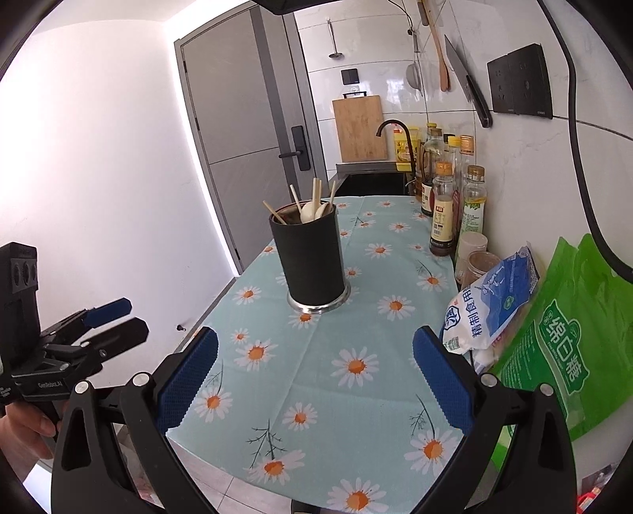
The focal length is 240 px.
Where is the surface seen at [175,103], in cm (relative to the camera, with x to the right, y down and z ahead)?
(-98.6, -113.7, 125.0)

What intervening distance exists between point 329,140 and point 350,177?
0.260m

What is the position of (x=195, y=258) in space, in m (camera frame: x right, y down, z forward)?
(-0.888, -0.032, 1.670)

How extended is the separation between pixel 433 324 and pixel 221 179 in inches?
66.20

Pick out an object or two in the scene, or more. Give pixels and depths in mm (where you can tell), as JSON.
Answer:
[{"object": "dark faucet", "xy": [411, 149]}, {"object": "daisy-print tablecloth", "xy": [376, 316], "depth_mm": 378}, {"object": "white-blue bag", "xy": [490, 304], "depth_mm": 245}, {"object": "black cylindrical utensil holder", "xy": [313, 260], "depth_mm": 366}, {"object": "green bag", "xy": [561, 347]}]

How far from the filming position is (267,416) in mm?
259

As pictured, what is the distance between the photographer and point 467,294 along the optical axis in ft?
0.951

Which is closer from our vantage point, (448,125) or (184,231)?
(448,125)

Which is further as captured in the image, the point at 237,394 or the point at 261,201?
the point at 261,201

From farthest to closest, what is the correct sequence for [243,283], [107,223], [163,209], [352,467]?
[163,209] > [107,223] > [243,283] > [352,467]

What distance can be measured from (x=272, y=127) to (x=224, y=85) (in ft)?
1.556

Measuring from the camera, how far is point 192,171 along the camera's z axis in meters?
1.542

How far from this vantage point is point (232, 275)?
6.801 feet

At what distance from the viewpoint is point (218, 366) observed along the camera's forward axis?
0.338 metres

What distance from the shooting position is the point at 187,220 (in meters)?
1.566

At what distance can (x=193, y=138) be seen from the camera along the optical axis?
1.458 meters

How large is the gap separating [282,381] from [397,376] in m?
0.156

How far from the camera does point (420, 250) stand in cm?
51.4
